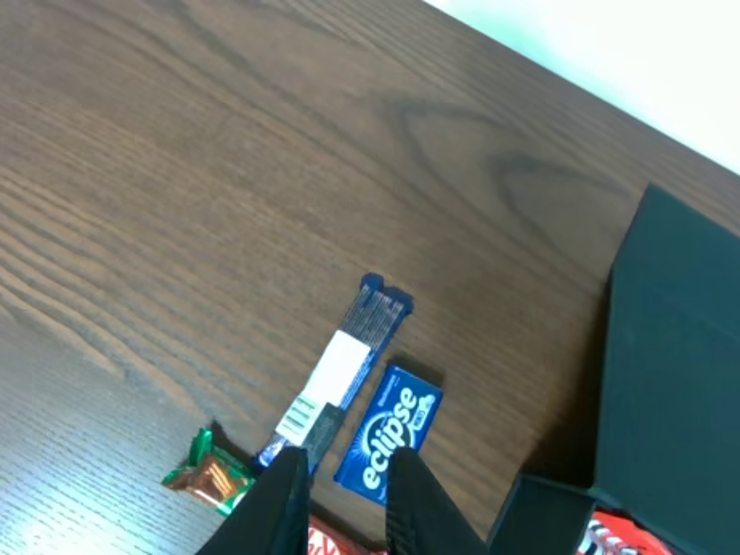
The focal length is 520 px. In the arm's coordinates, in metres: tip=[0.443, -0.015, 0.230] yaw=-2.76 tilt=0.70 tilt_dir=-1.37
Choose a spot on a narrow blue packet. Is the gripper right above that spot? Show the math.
Narrow blue packet: at (406, 400)
Going straight down, the gripper lands at: (286, 431)
Error right in the picture: about 0.072 m
Error up in the picture: about 0.020 m
Picture right, in the arm's axes = (cos(yaw), sin(yaw)) = (cos(-2.76), sin(-2.76)) = (-0.928, -0.372)
Picture up, in the arm's axes = (-sin(yaw), cos(yaw)) = (0.372, -0.928)
Move = error right * picture right + error up * picture up = 0.072 * (-0.928, -0.372) + 0.020 * (0.372, -0.928) = (-0.059, -0.045) m
Goal = tip + move = (0.443, -0.015) + (-0.059, -0.045) = (0.384, -0.060) m
Length of the move = sqrt((-0.059)^2 + (-0.045)^2) = 0.074 m
Lined up (within 0.02 m)? 0.074 >= 0.02, so no
